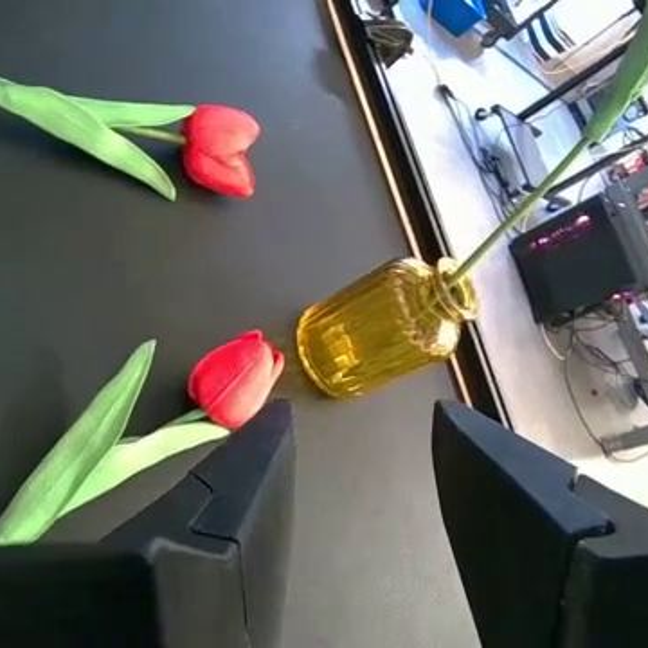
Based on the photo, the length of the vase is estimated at 10 centimetres.
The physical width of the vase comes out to 6 centimetres.
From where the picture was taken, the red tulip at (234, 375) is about 26 centimetres away.
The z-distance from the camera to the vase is 30 centimetres.
